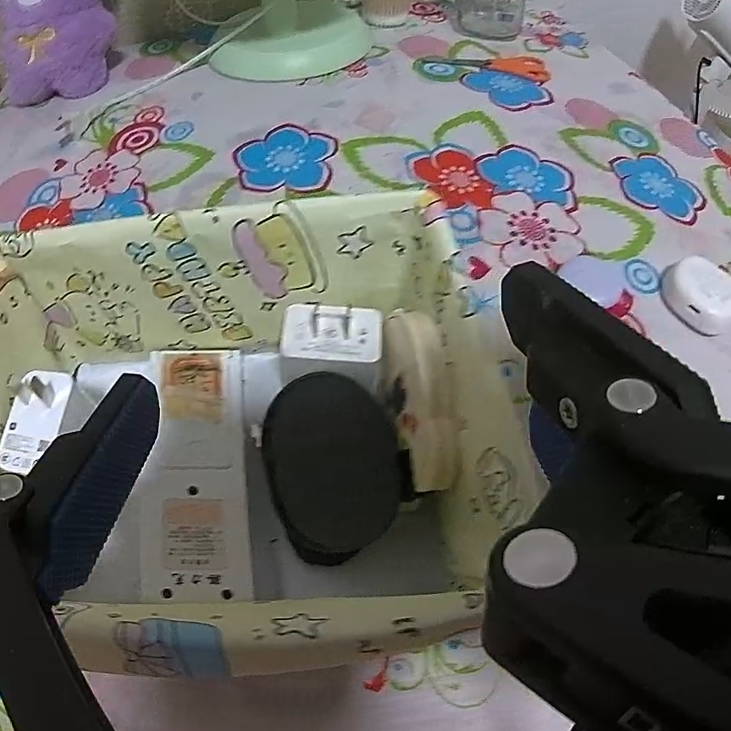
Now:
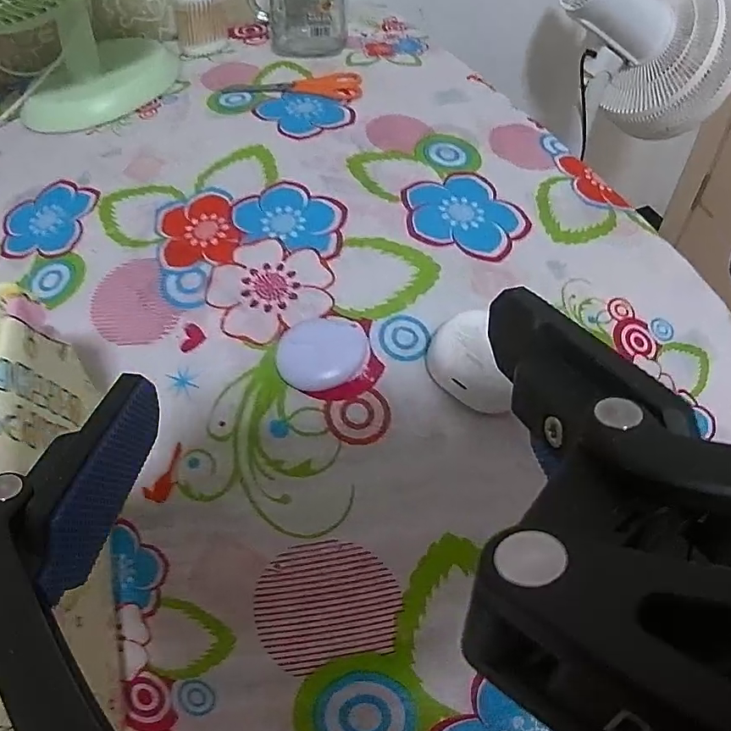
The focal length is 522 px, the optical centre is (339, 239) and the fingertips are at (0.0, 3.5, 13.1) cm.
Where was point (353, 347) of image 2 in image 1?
[611, 280]
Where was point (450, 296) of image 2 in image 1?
[666, 247]
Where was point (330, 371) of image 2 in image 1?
[599, 297]
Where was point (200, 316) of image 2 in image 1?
[479, 250]
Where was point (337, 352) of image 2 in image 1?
[600, 283]
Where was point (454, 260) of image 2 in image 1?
[661, 221]
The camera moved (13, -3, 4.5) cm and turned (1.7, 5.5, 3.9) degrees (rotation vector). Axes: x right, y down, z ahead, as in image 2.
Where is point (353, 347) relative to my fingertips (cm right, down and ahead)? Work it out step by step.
Match in image 1: (611, 280)
Lens distortion: too large to triangulate
Estimated depth ≈ 24.4 cm
Right of the camera = (x − centre x) × depth ÷ focal length = (353 − 339) × 24.4 ÷ 522 = 0.7 cm
Down from the camera = (y − centre y) × depth ÷ focal length = (347 − 239) × 24.4 ÷ 522 = 5.0 cm
From the fingertips = (right, down, depth) − fingertips = (0.7, 5.0, 24.4) − (0.0, 3.5, 13.1) = (0.7, 1.5, 11.3) cm
If I closed now, would that point be between the fingertips? no
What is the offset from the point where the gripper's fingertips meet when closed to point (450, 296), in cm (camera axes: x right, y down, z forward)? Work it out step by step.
Match in image 1: (666, 247)
Lens distortion: too large to triangulate
Estimated depth ≈ 27.8 cm
Right of the camera = (x − centre x) × depth ÷ focal length = (450 − 339) × 27.8 ÷ 522 = 5.9 cm
Down from the camera = (y − centre y) × depth ÷ focal length = (296 − 239) × 27.8 ÷ 522 = 3.0 cm
From the fingertips = (right, down, depth) − fingertips = (5.9, 3.0, 27.8) − (0.0, 3.5, 13.1) = (5.9, -0.5, 14.7) cm
If I closed now, would that point be between the fingertips? no
